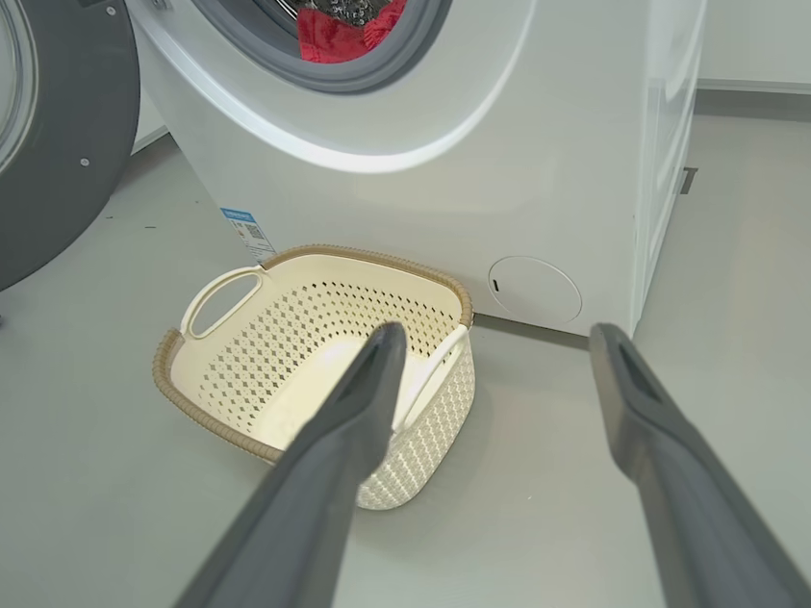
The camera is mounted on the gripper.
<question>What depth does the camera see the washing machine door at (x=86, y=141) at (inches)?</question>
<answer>Around 16.8 in.</answer>
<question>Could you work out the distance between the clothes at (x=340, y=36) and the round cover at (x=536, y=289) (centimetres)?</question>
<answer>Best guess: 32.0 cm.</answer>
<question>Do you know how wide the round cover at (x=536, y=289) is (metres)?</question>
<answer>0.100 m</answer>
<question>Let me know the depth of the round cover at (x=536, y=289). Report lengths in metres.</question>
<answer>The round cover at (x=536, y=289) sits about 0.492 m away.</answer>
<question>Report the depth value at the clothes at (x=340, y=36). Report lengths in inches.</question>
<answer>18.6 in, roughly.</answer>
